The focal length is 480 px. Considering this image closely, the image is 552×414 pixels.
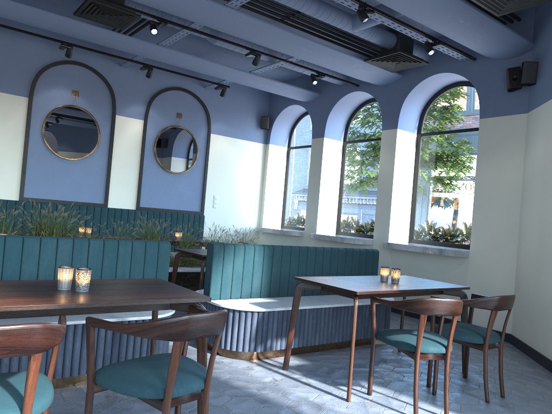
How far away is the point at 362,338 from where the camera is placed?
478cm

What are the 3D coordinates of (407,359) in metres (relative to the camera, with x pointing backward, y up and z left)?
(-4.46, -1.43, -1.23)

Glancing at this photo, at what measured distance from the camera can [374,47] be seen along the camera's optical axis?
6917 millimetres

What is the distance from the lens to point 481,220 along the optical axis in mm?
5943

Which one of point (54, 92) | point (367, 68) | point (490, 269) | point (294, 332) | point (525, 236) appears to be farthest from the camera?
point (54, 92)

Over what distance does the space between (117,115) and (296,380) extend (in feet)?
19.1

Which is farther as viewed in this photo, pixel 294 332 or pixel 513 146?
pixel 513 146

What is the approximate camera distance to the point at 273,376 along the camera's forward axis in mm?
3683

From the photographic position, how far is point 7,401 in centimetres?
175

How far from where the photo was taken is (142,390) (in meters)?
2.03

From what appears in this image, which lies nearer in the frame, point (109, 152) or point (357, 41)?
point (357, 41)

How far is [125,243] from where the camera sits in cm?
371

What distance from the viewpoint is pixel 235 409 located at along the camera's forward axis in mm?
3007

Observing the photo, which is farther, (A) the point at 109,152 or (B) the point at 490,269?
(A) the point at 109,152

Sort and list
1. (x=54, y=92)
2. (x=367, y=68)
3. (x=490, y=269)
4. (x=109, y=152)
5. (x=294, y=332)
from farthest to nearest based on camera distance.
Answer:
(x=109, y=152) → (x=54, y=92) → (x=367, y=68) → (x=490, y=269) → (x=294, y=332)

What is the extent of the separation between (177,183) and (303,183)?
2.48 metres

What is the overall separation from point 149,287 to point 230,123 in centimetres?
673

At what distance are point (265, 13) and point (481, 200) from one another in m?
3.61

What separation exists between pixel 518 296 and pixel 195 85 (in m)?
6.26

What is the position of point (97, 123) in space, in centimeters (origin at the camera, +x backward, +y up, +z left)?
(-770, 135, 287)

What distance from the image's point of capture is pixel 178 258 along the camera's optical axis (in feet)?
18.5

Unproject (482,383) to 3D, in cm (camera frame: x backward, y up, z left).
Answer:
(-394, -146, -170)

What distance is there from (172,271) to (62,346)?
2.58 meters
